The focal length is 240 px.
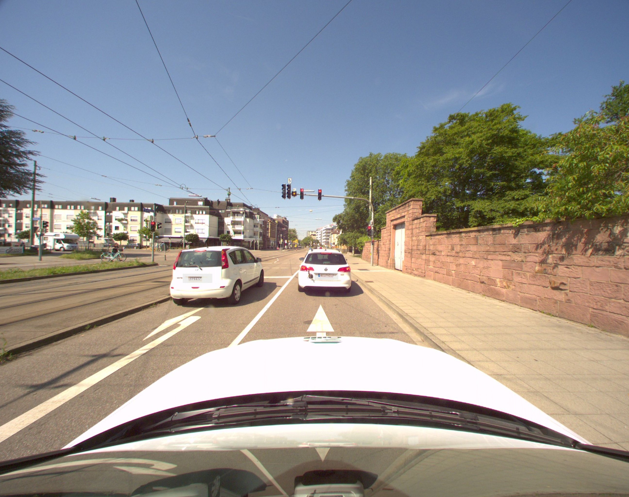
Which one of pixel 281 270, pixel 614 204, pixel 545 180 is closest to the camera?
pixel 614 204

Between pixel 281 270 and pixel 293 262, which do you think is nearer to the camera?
pixel 281 270

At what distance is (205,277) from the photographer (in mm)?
5950

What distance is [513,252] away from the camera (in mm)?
5706

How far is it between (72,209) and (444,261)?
309 feet

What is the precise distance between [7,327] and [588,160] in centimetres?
1021

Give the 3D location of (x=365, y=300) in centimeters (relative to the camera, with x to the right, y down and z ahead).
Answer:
(133, 151, 674)

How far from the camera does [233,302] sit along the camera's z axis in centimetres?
613

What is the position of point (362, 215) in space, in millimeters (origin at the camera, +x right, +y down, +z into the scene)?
(5213, -3766, 28343)

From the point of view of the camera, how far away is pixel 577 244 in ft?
14.0

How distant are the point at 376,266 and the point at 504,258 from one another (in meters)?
11.8

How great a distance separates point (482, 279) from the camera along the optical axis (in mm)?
6778

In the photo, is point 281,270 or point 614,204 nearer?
point 614,204

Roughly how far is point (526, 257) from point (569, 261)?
0.93m

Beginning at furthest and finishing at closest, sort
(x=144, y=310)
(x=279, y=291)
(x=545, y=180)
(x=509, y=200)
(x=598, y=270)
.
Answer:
(x=509, y=200) → (x=279, y=291) → (x=144, y=310) → (x=545, y=180) → (x=598, y=270)

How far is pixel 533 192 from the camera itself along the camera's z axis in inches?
177

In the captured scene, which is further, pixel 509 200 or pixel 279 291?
pixel 509 200

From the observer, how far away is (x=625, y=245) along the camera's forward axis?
3.61 metres

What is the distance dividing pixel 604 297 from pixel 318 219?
5938 centimetres

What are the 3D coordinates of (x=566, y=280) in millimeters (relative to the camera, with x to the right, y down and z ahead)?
(4706, 621, 4474)

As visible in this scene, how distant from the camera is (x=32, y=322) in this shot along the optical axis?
449 cm

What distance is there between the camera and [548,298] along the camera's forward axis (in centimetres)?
481

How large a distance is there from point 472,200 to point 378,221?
1045 cm
